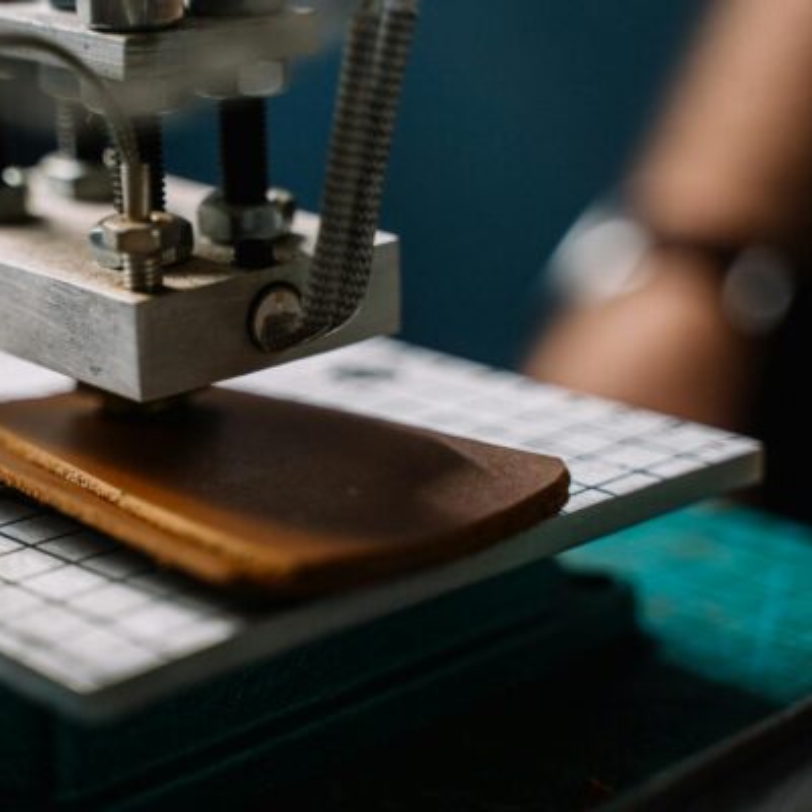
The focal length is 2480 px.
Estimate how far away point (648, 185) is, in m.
0.612
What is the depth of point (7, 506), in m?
0.448
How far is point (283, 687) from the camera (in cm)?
44.0
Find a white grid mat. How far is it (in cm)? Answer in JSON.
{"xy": [74, 571], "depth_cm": 41.7}
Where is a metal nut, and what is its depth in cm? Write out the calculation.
Location: (143, 240)
Endpoints: (90, 242), (193, 238)
Span in the image = √((193 − 90)² + (242 − 238)²) = 103 px
Real span ≈ 1.8 cm
Distance from the camera = focal length × real span / span in the image = 2480 × 1.8 / 103 = 43.3 cm
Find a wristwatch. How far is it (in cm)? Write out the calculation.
Location: (626, 271)
Endpoints: (555, 248), (796, 293)
Span in the image = √((796 − 555)² + (293 − 248)²) = 245 px
Real span ≈ 6.1 cm
Distance from the camera = focal length × real span / span in the image = 2480 × 6.1 / 245 = 61.7 cm
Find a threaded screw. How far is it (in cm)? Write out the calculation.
Location: (244, 169)
Endpoints: (240, 100), (252, 266)
Span in the image = √((252 − 240)² + (266 − 100)²) = 166 px
Real span ≈ 3.0 cm
Distance from the camera = focal length × real span / span in the image = 2480 × 3.0 / 166 = 44.8 cm
